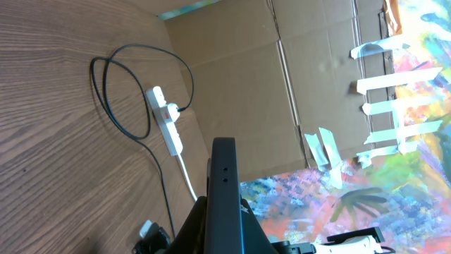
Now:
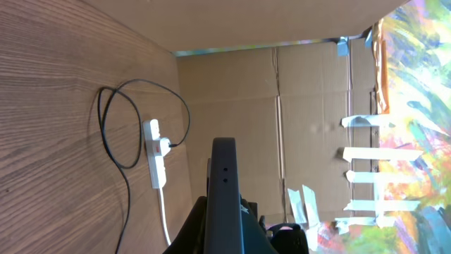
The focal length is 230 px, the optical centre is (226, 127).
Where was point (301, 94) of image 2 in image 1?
[304, 32]
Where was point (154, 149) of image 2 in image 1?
[164, 116]
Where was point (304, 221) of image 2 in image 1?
[326, 162]
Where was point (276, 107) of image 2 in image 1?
[279, 52]
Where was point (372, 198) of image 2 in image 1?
[392, 127]
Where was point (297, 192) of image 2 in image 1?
[315, 135]
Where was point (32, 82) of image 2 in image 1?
[14, 56]
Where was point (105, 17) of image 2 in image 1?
out of view
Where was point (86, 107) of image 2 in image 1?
[82, 79]
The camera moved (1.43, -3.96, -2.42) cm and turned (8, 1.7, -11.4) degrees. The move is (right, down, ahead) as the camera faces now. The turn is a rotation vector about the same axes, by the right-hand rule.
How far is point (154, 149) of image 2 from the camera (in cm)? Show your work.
In image 1: (164, 116)
Lens distortion: small
With the camera's turn undone = (164, 116) rotated by (-8, -1.7, 11.4) degrees = (157, 135)
Parallax in y = 135 − 149 = -14 px
Pixels from centre = 135 − 127 = 8 px
Depth = (focal length × move down − pixels from centre × move ahead) ÷ parallax = (230 × (-3.96) − 8 × (-2.42)) ÷ (-14) = (-910.8 − (-19.36)) ÷ (-14) = -891.44 ÷ (-14) = 63.7 cm
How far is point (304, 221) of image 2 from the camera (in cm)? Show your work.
In image 1: (326, 162)
Lens distortion: small
With the camera's turn undone = (326, 162) rotated by (-8, -1.7, 11.4) degrees = (309, 214)
Parallax in y = 214 − 221 = -7 px, too small to triangulate
Estimated depth ≈ 105.9 cm
